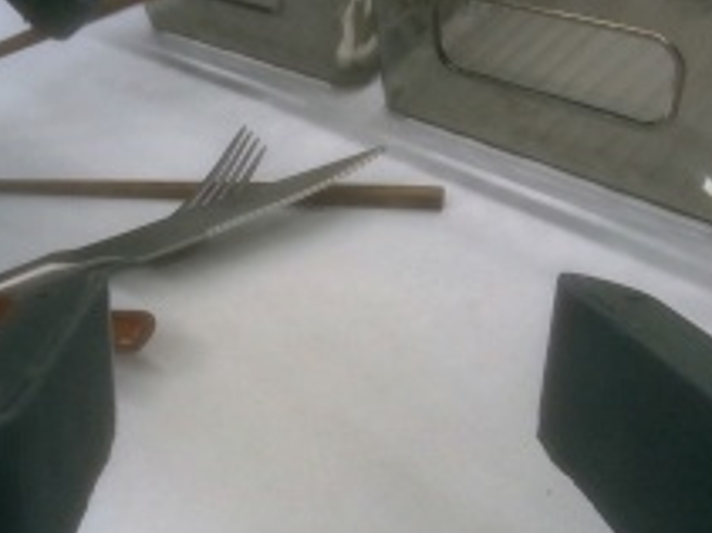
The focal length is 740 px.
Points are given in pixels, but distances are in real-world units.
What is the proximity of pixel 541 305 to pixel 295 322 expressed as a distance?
0.077m

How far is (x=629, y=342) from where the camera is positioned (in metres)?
0.084

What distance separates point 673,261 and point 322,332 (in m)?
0.111

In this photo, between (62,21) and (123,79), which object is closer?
(62,21)

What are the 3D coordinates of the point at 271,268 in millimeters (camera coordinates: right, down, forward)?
(-30, 1, 259)

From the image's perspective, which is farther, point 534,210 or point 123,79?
point 123,79

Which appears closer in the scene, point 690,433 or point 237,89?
point 690,433

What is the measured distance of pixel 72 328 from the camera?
3.16 inches

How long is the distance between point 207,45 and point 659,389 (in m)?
0.340

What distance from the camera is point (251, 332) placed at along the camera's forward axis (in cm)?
24.1

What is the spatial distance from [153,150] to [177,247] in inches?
3.32

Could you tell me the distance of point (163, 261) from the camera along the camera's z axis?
268 millimetres

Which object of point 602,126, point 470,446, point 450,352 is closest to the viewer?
point 470,446

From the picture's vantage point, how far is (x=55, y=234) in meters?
0.288

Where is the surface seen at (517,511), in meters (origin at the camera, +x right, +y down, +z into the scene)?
(0.040, 0.062, 0.191)

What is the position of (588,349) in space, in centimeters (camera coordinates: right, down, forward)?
(2.7, 1.0, 9.2)

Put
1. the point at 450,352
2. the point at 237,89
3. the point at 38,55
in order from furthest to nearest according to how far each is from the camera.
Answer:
the point at 38,55, the point at 237,89, the point at 450,352

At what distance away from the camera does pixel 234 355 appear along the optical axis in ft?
0.768

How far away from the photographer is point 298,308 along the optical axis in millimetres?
245

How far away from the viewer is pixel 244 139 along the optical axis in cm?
30.7

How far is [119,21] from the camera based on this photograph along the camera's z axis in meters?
0.409

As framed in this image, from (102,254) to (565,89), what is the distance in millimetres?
189

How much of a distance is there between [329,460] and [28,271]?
134 mm
